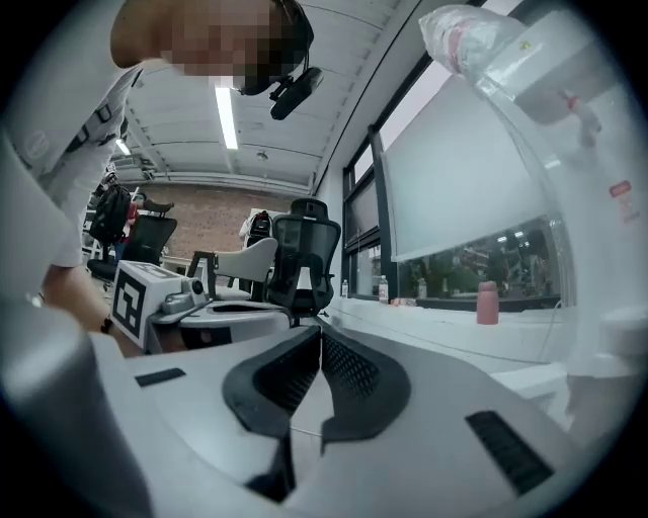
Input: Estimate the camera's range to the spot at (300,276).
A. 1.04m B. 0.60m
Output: A. 1.04m
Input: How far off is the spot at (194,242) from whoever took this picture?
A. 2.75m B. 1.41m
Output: A. 2.75m
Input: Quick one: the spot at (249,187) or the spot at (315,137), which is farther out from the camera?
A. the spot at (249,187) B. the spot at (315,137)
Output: A. the spot at (249,187)
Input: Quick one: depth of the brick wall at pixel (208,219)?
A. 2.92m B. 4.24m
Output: A. 2.92m
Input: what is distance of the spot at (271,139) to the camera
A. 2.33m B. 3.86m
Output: A. 2.33m
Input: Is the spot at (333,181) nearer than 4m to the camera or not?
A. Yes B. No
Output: A. Yes
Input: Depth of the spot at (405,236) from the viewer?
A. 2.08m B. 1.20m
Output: B. 1.20m
